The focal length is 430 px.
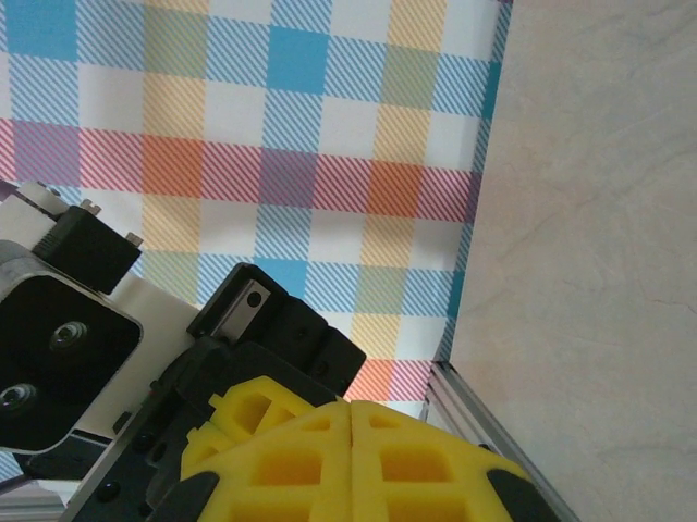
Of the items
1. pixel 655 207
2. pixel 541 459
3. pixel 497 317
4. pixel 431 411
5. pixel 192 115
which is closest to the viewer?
pixel 655 207

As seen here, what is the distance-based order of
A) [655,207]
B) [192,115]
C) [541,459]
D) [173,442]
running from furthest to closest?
[192,115] > [541,459] > [655,207] > [173,442]

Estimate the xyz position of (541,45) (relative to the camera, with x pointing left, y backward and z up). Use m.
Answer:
(-0.245, -0.523, 0.269)

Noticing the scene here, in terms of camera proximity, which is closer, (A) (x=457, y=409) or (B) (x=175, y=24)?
(B) (x=175, y=24)

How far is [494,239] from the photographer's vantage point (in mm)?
602

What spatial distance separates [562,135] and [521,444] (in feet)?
1.193

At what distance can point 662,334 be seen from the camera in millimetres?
338

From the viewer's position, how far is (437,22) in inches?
25.73

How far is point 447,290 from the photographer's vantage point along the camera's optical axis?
0.763 m

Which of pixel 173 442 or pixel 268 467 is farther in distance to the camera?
pixel 173 442

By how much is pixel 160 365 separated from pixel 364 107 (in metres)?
0.583

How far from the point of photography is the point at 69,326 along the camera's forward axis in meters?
0.114

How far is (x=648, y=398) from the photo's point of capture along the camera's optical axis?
0.346 metres

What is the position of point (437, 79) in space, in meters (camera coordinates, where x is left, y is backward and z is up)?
(-0.148, -0.674, 0.289)

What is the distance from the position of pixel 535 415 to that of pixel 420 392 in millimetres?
336

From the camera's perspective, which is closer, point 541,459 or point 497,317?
point 541,459

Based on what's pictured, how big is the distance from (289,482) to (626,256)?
0.407m

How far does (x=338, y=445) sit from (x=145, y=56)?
687mm

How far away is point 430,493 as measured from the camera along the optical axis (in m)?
0.059

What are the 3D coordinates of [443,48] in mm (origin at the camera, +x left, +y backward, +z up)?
(-157, -664, 335)

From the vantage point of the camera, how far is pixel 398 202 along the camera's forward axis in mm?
711

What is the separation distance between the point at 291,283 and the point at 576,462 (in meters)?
0.465

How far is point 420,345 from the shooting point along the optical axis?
782mm
